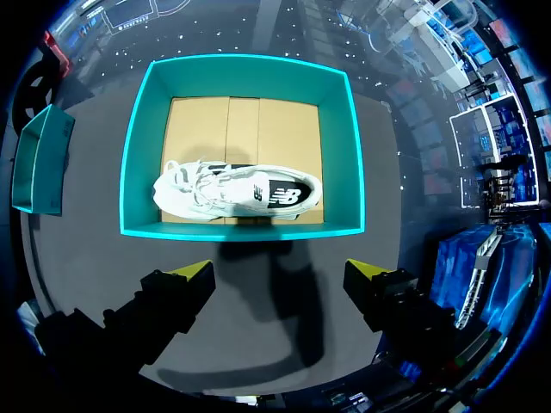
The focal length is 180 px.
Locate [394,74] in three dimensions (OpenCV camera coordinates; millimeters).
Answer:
(508, -546, 543)

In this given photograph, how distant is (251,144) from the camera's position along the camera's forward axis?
36.7 centimetres

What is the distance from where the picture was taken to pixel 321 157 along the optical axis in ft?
1.315

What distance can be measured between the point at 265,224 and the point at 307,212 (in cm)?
9.7

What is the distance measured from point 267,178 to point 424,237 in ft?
5.663

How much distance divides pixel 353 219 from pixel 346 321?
1.109 ft

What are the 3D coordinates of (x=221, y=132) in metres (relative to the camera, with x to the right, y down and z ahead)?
(-0.121, -0.138, 0.354)

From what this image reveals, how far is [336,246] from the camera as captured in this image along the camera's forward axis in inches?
15.87

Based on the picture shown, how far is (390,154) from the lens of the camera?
1.518ft

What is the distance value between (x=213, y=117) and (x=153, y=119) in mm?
132

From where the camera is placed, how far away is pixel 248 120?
1.204ft

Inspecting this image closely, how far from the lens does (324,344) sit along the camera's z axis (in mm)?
386

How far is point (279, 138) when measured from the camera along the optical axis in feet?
1.250

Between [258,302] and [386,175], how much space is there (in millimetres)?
469

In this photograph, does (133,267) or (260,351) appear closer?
(133,267)

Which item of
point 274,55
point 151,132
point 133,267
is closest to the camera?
point 151,132

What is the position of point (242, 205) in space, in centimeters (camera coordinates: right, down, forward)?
(-5.5, 1.0, 26.6)

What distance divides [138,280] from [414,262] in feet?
6.000

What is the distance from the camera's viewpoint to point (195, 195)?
0.257 metres

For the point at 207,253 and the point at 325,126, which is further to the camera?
the point at 325,126

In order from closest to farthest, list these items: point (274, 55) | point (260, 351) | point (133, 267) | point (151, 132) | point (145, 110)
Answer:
point (145, 110) < point (151, 132) < point (133, 267) < point (260, 351) < point (274, 55)

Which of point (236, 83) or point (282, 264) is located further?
point (282, 264)

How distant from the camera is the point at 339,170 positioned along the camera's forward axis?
1.079 feet
